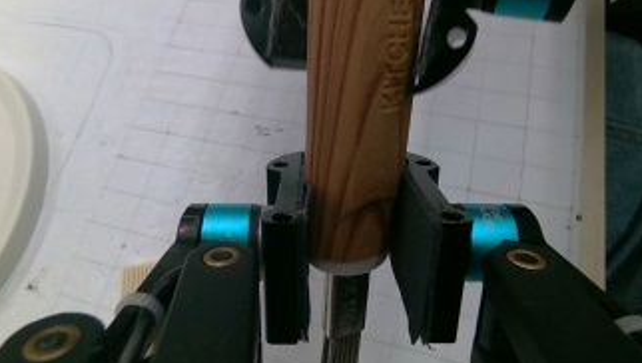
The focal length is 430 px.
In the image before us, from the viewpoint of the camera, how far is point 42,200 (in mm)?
237

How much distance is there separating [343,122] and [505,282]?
0.127ft

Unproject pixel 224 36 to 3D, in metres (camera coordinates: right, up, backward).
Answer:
(-0.060, 0.090, -0.265)

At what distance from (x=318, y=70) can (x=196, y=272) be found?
42mm

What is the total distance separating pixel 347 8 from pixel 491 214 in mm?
46

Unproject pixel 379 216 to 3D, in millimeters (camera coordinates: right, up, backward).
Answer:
(12, -7, -92)

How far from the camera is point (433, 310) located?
8.0 cm

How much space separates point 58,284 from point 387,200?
0.665 ft

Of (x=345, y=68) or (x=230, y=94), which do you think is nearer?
(x=345, y=68)

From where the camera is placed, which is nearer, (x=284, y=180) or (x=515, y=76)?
(x=284, y=180)

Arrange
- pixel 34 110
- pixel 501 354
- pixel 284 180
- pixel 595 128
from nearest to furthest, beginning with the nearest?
pixel 501 354 → pixel 284 180 → pixel 595 128 → pixel 34 110

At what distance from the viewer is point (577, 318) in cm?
5.8

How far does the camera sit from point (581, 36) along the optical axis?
0.789 ft

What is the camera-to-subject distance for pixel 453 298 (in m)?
0.080

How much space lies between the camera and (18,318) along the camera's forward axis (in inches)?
8.48

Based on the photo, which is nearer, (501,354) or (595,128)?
(501,354)

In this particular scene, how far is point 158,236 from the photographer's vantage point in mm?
223

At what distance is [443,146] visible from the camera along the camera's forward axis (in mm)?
225

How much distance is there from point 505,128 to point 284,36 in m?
0.165

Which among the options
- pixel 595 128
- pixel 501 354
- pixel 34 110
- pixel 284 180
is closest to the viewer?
pixel 501 354

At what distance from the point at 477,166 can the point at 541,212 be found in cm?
3.6

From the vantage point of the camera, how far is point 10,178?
23.4cm

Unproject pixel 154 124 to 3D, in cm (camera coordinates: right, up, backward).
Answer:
(-9.7, 3.3, -24.8)
